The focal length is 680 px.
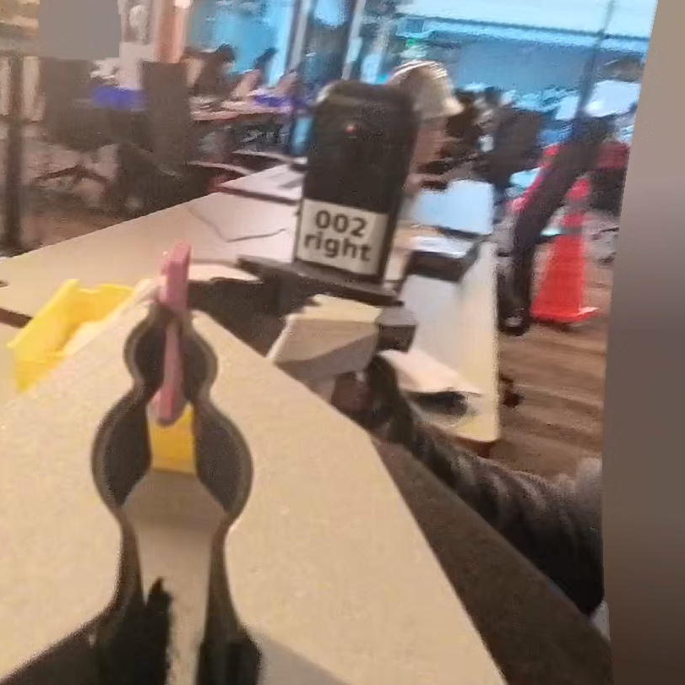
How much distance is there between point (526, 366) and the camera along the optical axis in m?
3.30

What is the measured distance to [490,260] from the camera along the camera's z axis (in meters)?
1.70

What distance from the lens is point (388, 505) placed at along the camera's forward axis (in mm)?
89

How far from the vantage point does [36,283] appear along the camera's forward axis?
0.94 meters

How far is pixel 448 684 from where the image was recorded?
2.67 inches

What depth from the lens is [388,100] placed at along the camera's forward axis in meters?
0.30

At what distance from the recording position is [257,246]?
141.6 centimetres

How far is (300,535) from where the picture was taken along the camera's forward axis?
8.2 centimetres

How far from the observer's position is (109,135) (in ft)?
12.94
